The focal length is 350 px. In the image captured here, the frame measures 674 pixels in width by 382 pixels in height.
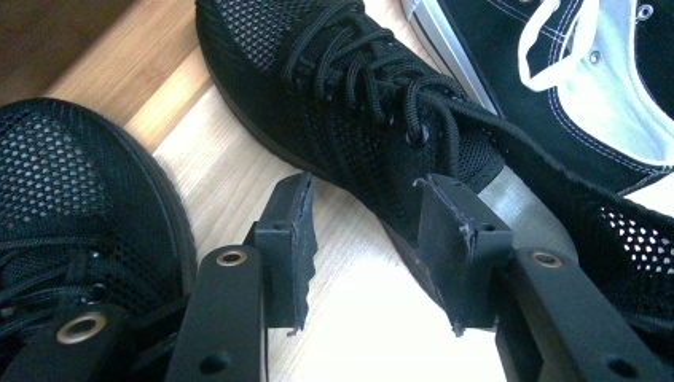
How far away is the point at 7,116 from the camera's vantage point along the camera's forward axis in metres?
0.161

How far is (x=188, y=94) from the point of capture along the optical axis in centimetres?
22.6

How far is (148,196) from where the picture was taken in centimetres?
18.2

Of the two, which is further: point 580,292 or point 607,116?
point 607,116

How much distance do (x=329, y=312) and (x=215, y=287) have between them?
159 mm

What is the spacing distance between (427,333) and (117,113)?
0.242 meters

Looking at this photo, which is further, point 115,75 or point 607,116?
point 115,75

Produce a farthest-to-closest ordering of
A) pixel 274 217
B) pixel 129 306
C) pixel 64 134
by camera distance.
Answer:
pixel 64 134 > pixel 129 306 > pixel 274 217

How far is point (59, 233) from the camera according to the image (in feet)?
0.471

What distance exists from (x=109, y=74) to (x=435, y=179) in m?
0.228

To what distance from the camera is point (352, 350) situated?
20.9 cm

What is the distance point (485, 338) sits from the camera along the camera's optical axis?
0.214m

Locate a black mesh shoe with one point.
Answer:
(373, 120)

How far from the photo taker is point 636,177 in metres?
0.165

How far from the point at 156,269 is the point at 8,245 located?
5.6cm

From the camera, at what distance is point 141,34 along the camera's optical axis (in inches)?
9.15

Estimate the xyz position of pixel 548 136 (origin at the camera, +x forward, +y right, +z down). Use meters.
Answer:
(0.187, 0.115, -0.030)

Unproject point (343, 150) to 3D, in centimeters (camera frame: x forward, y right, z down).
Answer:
(15.7, 0.3, -1.8)
